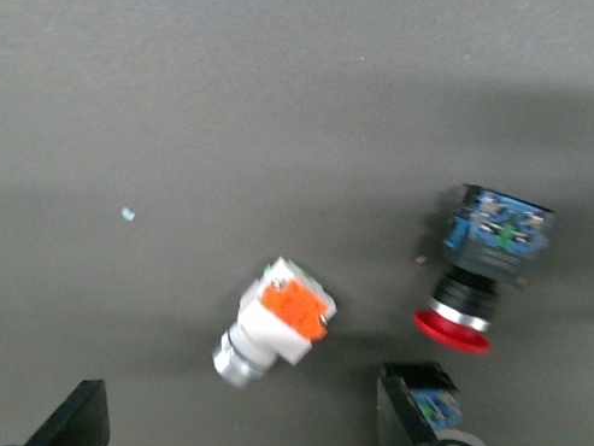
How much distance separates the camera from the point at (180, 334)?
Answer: 25.6 cm
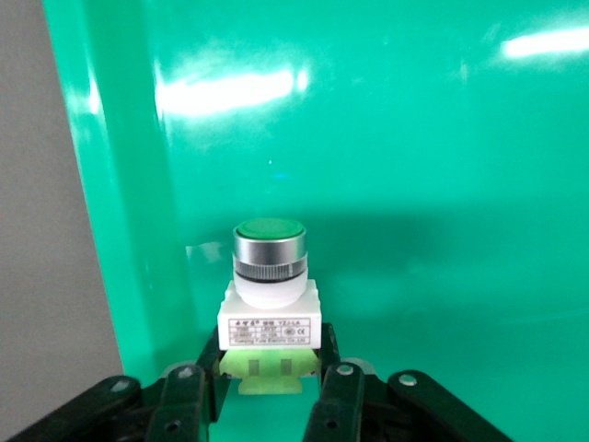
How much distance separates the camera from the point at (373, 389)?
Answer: 11.4 cm
